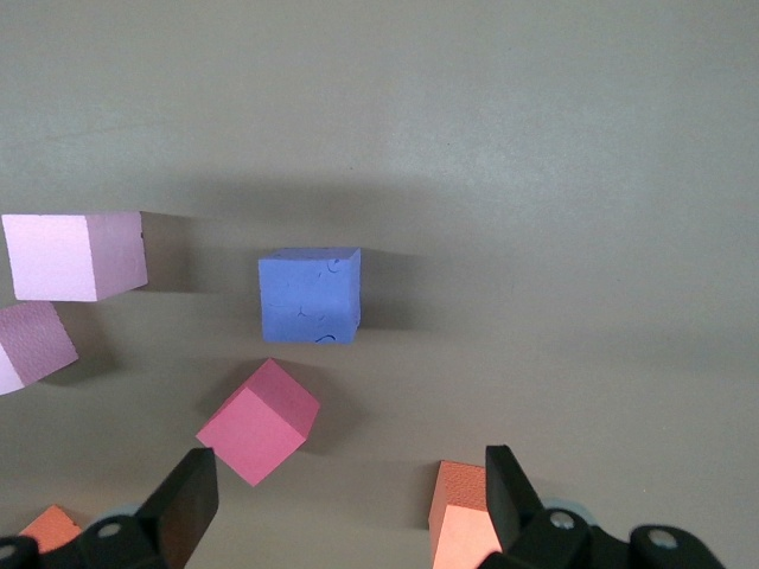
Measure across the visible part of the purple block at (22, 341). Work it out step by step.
True span ≈ 5.9 cm
Endpoints: (6, 309), (41, 379)
Apparent span = √((41 − 6)² + (379 − 309)²) = 78 px
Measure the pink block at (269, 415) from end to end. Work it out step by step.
True span ≈ 8.0 cm
Endpoints: (224, 462), (300, 385)
Apparent span = √((300 − 224)² + (462 − 385)²) = 108 px
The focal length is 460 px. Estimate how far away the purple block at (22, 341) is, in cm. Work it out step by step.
Depth = focal length × true span ÷ apparent span = 460 × 5.9 ÷ 78 = 34.8 cm
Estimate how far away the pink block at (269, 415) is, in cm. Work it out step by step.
Depth = focal length × true span ÷ apparent span = 460 × 8.0 ÷ 108 = 34.1 cm
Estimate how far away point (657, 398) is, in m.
0.38
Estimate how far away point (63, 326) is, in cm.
38.7
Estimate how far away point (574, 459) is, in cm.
39.0
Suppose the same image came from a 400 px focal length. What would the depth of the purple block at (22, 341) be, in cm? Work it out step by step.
Depth = focal length × true span ÷ apparent span = 400 × 5.9 ÷ 78 = 30.3 cm
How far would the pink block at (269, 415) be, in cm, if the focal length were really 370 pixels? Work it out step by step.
Depth = focal length × true span ÷ apparent span = 370 × 8.0 ÷ 108 = 27.4 cm
